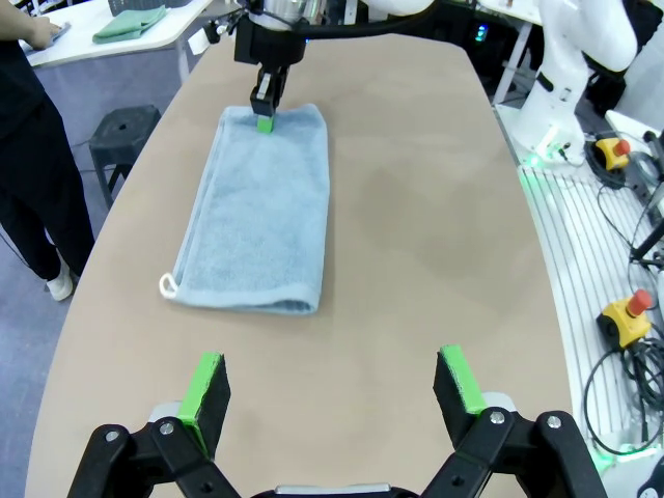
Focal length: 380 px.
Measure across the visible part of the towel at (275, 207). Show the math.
True size ≈ 17.3 cm
Edge pixels: (195, 200), (325, 212)
Size in the image = √((325 - 195)² + (212 - 200)²) = 131 px
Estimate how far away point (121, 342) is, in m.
0.360
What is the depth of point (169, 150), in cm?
52.9
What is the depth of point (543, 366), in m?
0.373
